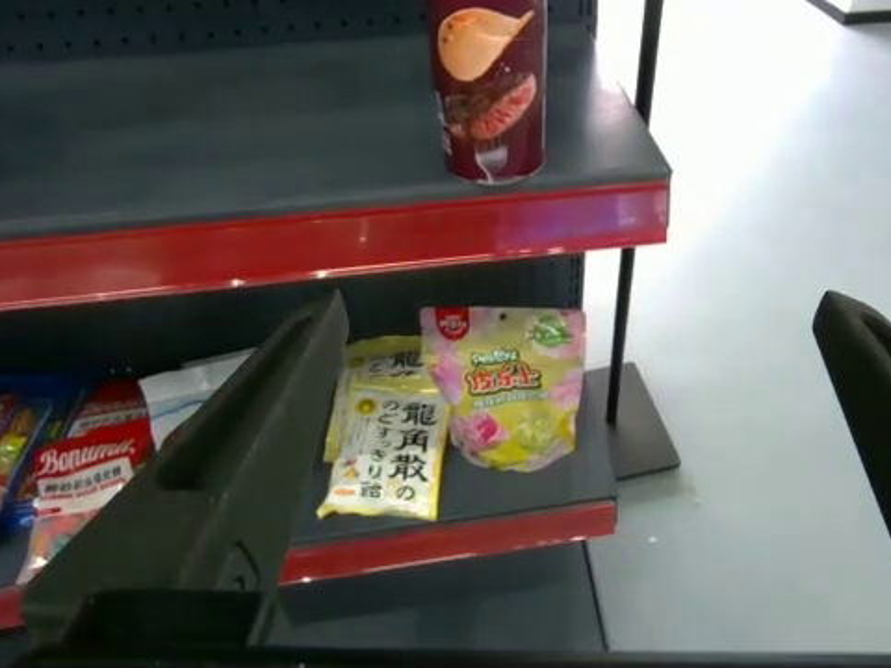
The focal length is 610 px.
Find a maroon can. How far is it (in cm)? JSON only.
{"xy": [490, 84], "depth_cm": 34.1}
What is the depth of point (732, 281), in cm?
181.6
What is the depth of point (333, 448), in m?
0.739
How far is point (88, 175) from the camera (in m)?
0.405
